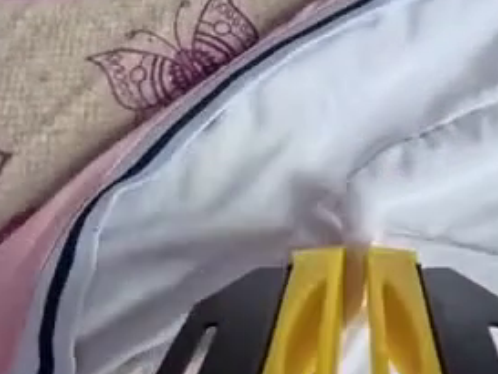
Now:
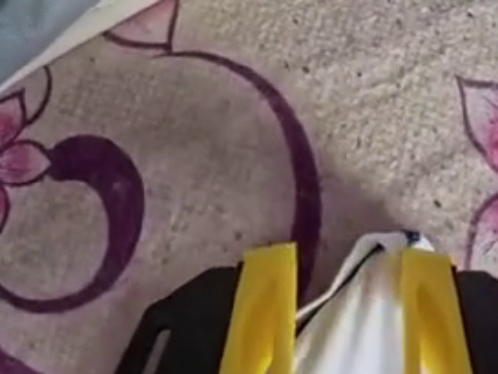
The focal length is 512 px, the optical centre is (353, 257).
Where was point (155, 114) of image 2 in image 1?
out of view
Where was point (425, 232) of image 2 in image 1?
out of view
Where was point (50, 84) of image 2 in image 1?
out of view
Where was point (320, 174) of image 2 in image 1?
out of view
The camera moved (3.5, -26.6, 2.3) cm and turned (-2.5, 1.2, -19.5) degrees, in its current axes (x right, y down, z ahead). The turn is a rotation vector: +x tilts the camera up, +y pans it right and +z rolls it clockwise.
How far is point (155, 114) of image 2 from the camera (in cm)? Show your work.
Same point in image 1: out of view, so can't triangulate
Depth ≈ 22.3 cm
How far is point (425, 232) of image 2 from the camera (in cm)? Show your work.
Same point in image 1: out of view, so can't triangulate
Depth ≈ 22.4 cm
